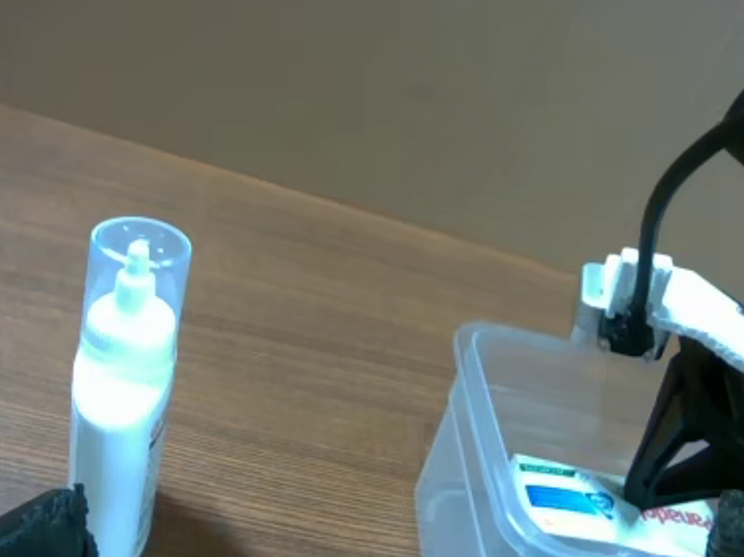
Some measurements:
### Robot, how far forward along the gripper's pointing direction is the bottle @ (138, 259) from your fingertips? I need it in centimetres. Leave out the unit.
11.1

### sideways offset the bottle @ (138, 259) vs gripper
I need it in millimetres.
81 left

